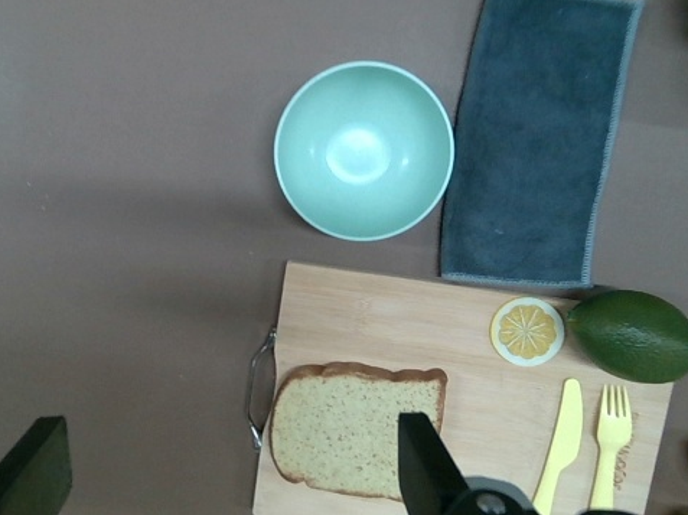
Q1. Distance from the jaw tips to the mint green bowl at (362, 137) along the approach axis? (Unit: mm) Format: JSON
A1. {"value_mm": 305}

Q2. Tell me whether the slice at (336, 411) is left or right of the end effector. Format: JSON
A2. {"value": "right"}

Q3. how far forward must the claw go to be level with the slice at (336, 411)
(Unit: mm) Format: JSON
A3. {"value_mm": 291}

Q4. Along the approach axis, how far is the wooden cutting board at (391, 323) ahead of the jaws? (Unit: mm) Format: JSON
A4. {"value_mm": 302}

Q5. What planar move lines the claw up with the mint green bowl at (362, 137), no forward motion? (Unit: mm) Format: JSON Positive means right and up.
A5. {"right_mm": 88, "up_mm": 91}

